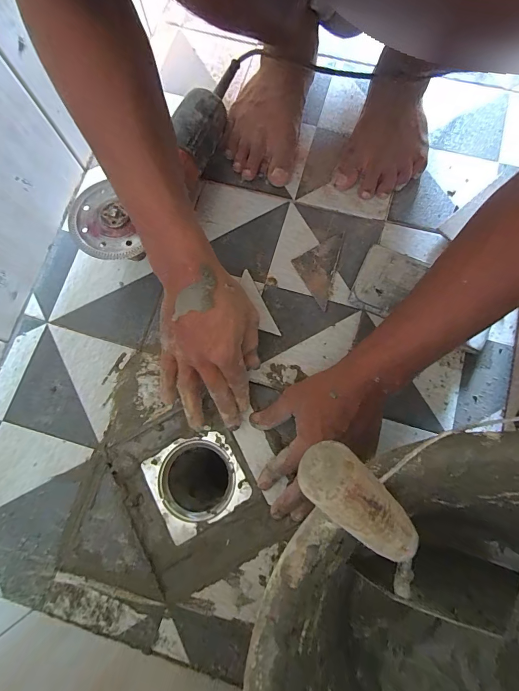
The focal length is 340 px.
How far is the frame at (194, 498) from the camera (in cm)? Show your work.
Edges: (156, 505), (237, 462)
Real size ~ 10.6 cm
Size in the image = sqrt((237 - 156)**2 + (505 - 462)**2) = 92 px
Depth = focal length * real size / size in the image = 340 * 10.6 / 92 = 39.2 cm
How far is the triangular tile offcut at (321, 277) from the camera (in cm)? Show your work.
Edges: (326, 239), (325, 311)
Real size ~ 9.0 cm
Size in the image = sqrt((326 - 325)**2 + (311 - 239)**2) = 72 px
Depth = focal length * real size / size in the image = 340 * 9.0 / 72 = 42.5 cm
